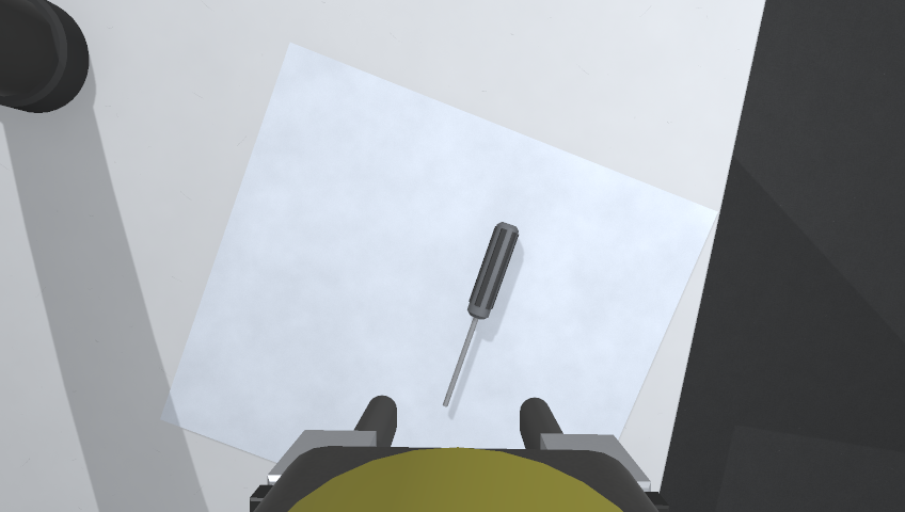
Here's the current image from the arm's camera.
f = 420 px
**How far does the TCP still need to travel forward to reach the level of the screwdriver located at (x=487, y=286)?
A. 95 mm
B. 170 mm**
B

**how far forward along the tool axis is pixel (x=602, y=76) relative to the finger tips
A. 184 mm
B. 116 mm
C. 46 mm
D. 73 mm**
A

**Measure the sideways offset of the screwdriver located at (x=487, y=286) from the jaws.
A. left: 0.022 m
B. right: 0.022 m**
B

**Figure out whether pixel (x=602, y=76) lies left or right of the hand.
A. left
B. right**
B

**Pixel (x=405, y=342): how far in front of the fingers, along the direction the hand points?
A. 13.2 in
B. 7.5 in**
B

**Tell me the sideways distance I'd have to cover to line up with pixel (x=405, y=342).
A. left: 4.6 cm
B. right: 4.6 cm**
A

